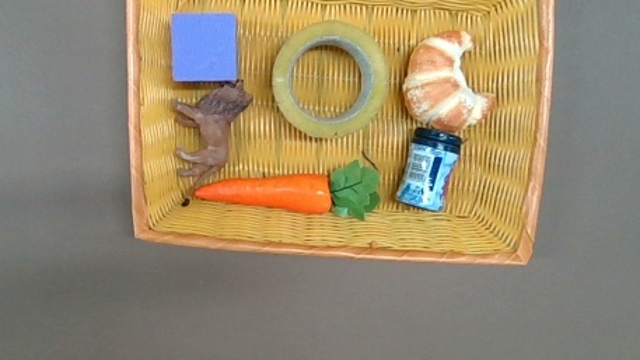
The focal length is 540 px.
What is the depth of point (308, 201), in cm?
55.1
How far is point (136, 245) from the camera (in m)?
0.59
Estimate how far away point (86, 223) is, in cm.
59.2
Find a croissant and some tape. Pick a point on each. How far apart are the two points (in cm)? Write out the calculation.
Croissant: at (440, 98), depth ≈ 52.0 cm
Tape: at (331, 32), depth ≈ 51.1 cm
Difference in the image plane ≈ 12.2 cm
Depth difference = 52.0 − 51.1 = 0.9 cm
Straight-line distance = √(difference in the image plane² + depth difference²) = √(12.2² + 0.9²) = 12.2 cm
